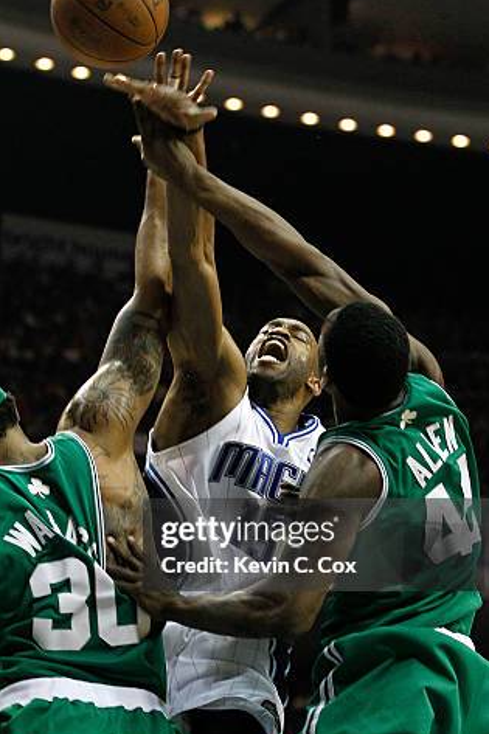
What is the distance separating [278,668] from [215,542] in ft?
1.38

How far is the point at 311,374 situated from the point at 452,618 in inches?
59.0

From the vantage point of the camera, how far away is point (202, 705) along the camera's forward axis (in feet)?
14.9

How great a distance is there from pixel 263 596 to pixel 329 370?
1.91 feet

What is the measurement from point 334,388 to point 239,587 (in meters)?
0.80

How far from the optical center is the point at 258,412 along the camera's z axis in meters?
5.13

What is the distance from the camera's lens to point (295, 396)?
17.5 ft

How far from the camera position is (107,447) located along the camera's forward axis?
4.36 metres

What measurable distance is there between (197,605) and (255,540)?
685mm

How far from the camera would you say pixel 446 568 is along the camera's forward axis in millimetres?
4090

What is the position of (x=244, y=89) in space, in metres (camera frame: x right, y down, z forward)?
(0.00, -2.67, 15.82)

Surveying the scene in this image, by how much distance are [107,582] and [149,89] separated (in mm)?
1364

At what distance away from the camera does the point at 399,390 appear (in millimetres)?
4097

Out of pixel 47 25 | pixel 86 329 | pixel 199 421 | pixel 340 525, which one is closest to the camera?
pixel 340 525

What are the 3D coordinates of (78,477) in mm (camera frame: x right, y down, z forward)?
(-421, 279, 4150)

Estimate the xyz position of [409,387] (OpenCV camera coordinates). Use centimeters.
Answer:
(42, 5, 420)

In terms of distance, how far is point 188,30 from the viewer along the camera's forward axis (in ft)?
51.2

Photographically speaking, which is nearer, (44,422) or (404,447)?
(404,447)

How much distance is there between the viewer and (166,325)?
4799 mm

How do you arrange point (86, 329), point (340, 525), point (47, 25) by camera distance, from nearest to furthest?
point (340, 525) < point (47, 25) < point (86, 329)

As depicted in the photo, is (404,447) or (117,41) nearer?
(404,447)

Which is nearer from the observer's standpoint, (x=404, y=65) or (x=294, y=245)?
(x=294, y=245)

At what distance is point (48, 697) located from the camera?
394 centimetres
